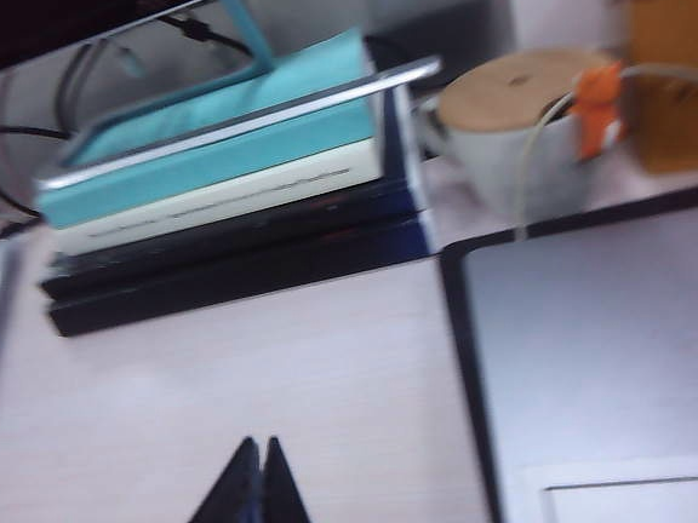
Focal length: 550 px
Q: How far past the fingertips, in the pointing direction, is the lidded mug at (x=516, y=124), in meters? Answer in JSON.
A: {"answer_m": 0.227}
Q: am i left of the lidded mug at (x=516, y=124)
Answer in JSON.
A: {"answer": true}
